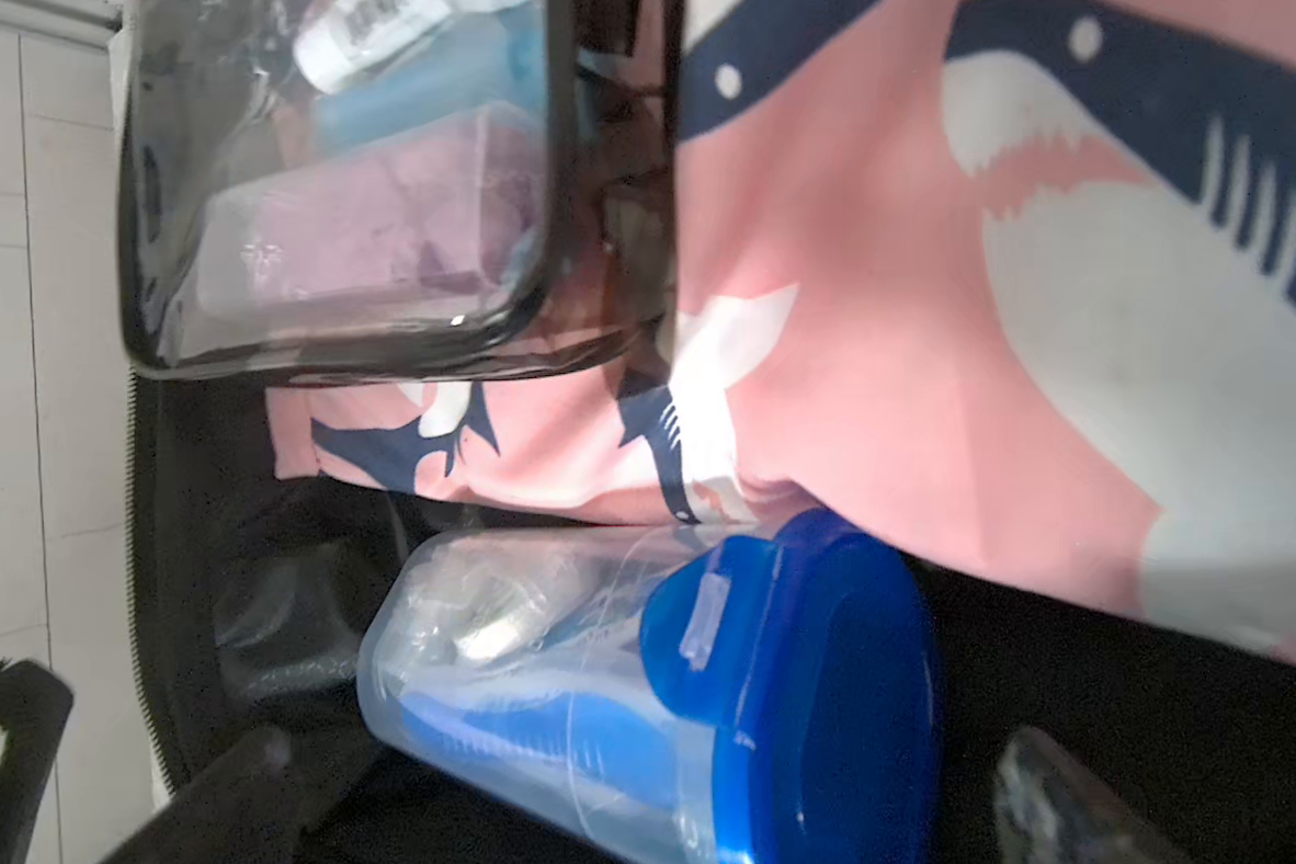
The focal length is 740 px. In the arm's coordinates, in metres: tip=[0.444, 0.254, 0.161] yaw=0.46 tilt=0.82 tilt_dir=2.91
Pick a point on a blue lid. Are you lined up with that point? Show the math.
Blue lid: pixel (787, 650)
Where the gripper would land, going straight down: (775, 667)
Gap right in the picture: about 0.000 m
Gap up in the picture: about 0.002 m
Picture right, in the arm's axes = (cos(yaw), sin(yaw)) = (cos(0.46), sin(0.46)) = (0.896, 0.444)
Picture up, in the arm's axes = (-sin(yaw), cos(yaw)) = (-0.444, 0.896)
Move = gap right * picture right + gap up * picture up = 0.000 * (0.896, 0.444) + 0.002 * (-0.444, 0.896) = (-0.001, 0.002) m
New position = tip + move = (0.444, 0.254) + (-0.001, 0.002) = (0.443, 0.256) m
Distance to move = sqrt((-0.001)^2 + 0.002^2) = 0.002 m
Lined up (within 0.02 m)? 0.002 < 0.02, so yes
